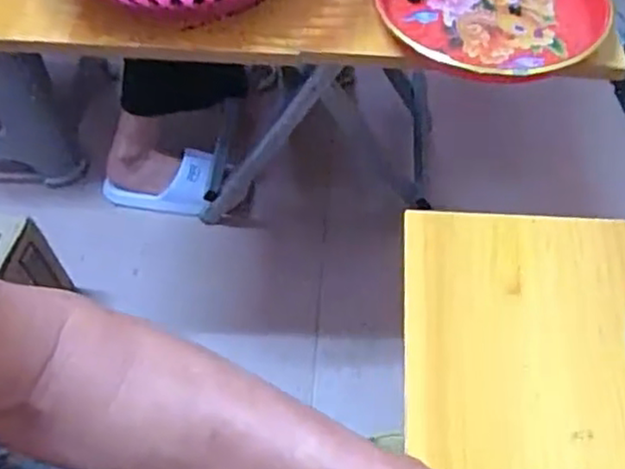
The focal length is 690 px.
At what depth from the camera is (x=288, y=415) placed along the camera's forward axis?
1.216 ft

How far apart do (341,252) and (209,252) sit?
215 mm

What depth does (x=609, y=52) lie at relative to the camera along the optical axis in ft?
1.910

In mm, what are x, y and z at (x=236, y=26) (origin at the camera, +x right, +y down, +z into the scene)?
(-68, -192, 645)

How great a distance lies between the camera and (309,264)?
43.54 inches

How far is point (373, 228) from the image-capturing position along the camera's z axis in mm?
1119

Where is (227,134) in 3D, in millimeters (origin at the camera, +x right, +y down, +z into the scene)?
(-131, -162, 1130)

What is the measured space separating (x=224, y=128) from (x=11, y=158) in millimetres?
335

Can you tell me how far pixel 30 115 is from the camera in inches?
43.89

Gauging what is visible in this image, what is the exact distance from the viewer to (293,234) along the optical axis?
3.700ft

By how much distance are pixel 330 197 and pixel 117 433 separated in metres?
0.799

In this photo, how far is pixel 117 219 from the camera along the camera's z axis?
1.170 meters

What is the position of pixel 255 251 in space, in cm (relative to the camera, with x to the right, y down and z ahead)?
(-8.6, 2.7, 113.1)

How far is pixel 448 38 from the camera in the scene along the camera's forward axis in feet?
2.022

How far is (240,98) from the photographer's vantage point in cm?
110.0
